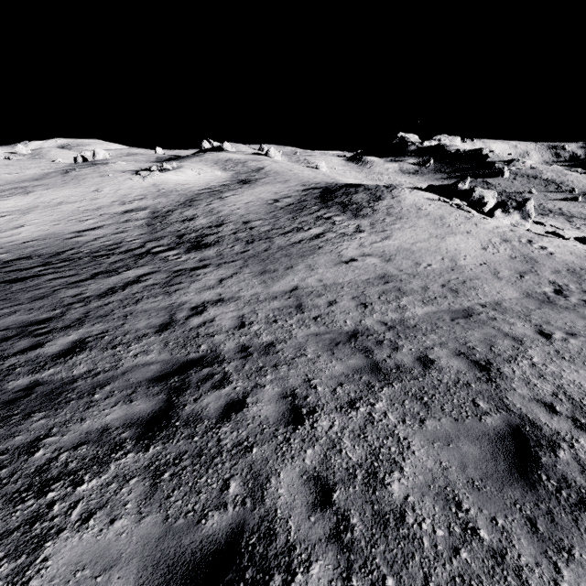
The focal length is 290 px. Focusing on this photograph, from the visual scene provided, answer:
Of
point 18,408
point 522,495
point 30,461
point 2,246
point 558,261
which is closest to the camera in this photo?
point 522,495

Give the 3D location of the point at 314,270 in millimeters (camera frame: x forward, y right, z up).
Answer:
(13195, 969, 1010)

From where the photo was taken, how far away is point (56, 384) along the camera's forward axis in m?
5.71

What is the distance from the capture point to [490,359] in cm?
634

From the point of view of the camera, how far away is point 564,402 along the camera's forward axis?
4941mm

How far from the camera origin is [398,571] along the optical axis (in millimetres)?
2572

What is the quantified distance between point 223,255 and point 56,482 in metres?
13.6

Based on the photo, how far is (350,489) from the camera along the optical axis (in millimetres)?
3355

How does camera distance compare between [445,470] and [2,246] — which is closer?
[445,470]

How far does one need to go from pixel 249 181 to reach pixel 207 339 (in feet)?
129

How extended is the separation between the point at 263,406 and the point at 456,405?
321 centimetres

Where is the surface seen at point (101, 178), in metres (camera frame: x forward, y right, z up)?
(35.56, -23.28, 13.95)

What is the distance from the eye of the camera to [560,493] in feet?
10.9

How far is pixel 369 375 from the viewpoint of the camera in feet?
19.1

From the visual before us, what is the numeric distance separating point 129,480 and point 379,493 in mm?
2931

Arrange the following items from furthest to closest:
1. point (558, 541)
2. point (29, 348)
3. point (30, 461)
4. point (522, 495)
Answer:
point (29, 348) → point (30, 461) → point (522, 495) → point (558, 541)

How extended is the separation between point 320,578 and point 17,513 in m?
3.16

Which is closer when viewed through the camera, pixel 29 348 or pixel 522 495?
pixel 522 495

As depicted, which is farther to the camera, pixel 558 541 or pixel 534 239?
pixel 534 239

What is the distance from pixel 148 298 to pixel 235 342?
491cm

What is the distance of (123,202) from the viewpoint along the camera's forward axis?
29812 millimetres

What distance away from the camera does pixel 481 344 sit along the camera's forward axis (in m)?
7.05

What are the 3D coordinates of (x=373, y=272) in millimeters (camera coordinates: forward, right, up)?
(13203, 3610, 928)
